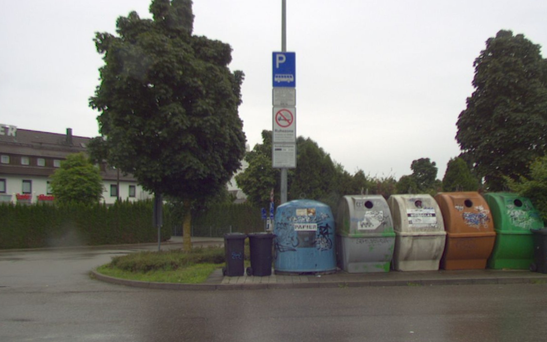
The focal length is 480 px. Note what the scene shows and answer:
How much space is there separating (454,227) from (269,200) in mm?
16946

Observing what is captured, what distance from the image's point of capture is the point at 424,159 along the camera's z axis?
43.9 meters

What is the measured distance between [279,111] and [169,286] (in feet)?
16.6

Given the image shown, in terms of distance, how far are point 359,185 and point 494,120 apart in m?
7.24

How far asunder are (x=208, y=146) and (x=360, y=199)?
5.35 meters

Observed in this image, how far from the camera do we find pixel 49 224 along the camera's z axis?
3259cm

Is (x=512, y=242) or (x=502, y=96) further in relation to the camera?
(x=502, y=96)

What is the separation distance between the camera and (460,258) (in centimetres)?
1032

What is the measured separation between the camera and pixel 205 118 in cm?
1201

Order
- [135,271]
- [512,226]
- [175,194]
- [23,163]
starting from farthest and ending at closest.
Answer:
[23,163]
[175,194]
[135,271]
[512,226]

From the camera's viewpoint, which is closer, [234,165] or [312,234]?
[312,234]

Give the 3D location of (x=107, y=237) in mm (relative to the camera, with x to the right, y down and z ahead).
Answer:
(-11732, 4625, 34234)

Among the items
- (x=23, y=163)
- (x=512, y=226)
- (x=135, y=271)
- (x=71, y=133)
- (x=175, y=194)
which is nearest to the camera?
(x=512, y=226)

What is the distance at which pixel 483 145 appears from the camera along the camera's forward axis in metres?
14.9

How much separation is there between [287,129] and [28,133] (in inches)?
2224

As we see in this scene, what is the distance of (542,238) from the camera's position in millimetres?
9793

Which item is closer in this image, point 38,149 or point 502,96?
point 502,96

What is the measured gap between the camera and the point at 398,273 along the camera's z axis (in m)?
10.4

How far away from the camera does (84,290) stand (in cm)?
998

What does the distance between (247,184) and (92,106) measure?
14.5m

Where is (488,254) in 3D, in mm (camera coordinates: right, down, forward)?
(4701, 1777, 10292)

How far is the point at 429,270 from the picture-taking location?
10.4 meters

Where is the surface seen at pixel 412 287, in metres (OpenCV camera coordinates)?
(2.65, 2.15, 8.97)
